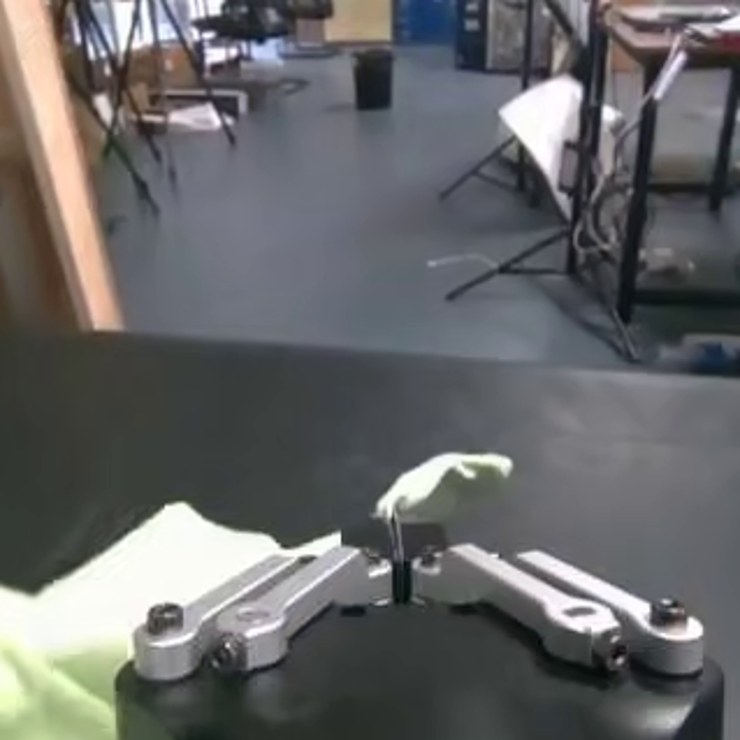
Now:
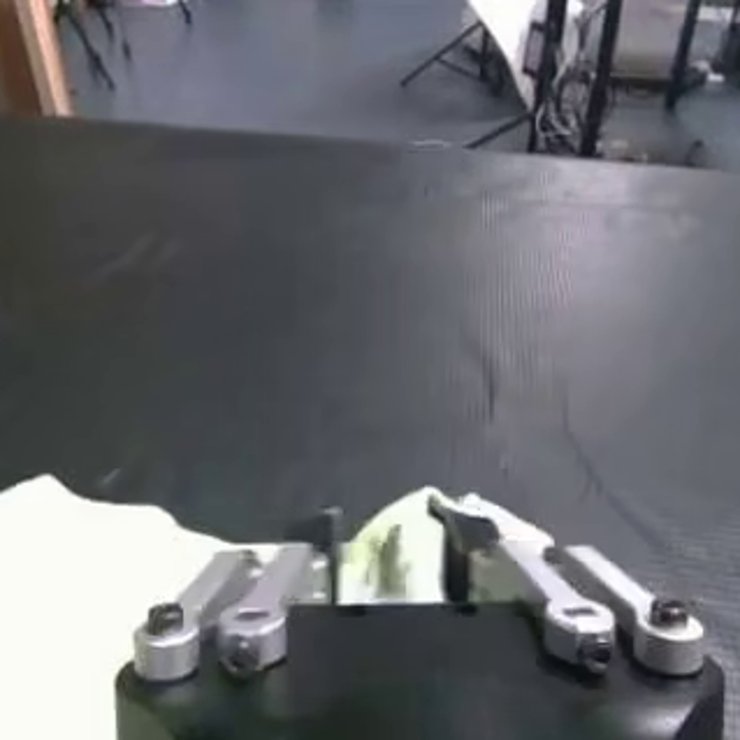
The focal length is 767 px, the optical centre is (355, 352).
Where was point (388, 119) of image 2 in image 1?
[427, 234]
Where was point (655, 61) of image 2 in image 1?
[695, 163]
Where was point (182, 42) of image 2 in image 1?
[226, 165]
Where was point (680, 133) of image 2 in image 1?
[727, 237]
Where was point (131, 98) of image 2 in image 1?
[174, 224]
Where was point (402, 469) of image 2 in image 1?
out of view
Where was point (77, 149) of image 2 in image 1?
[50, 375]
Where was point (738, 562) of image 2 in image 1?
out of view
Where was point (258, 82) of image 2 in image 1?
[299, 202]
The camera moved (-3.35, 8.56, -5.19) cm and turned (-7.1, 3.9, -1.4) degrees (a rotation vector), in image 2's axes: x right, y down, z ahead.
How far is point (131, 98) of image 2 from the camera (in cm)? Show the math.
In image 1: (174, 224)
Lens distortion: small
Corrected for the turn = (174, 224) rotated by (7.1, -3.9, 1.4) degrees = (116, 115)
Shift in y = 115 - 98 = 17 px
Pixels from centre = 115 - 352 = -237 px
Depth = (focal length · move down - pixels from centre · move ahead) / shift = (767 · 8.56 - (-237) · (-5.19)) / 17 = (6565.52 - 1230.03) / 17 = 5335.49 / 17 = 313.9 cm
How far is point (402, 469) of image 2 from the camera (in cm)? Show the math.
In image 1: out of view, so can't triangulate
Depth ≈ 27.0 cm
